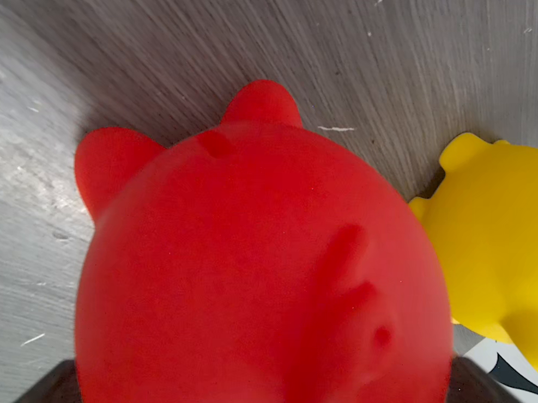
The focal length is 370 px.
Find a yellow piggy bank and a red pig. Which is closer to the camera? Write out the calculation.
Yellow piggy bank: at (525, 218), depth ~ 18.9 cm
Red pig: at (264, 316), depth ~ 7.1 cm
Compare the depths: 7.1 < 18.9
Answer: red pig
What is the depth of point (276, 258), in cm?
7.3
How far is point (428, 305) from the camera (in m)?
0.085
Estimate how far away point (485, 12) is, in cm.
17.7
